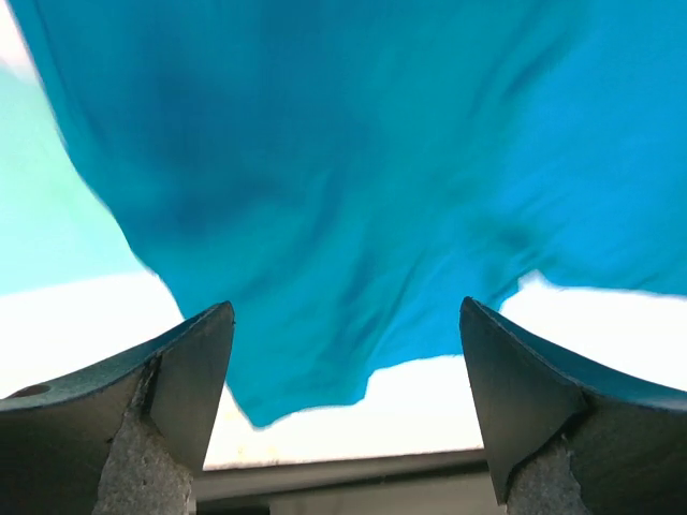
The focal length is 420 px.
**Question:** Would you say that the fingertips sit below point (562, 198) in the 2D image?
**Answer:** Yep.

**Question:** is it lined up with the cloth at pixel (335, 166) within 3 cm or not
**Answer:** yep

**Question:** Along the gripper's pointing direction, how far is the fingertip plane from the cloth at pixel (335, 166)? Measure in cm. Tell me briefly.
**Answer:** 6.3 cm along the approach axis.

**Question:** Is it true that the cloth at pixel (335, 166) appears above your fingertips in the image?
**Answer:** Yep.

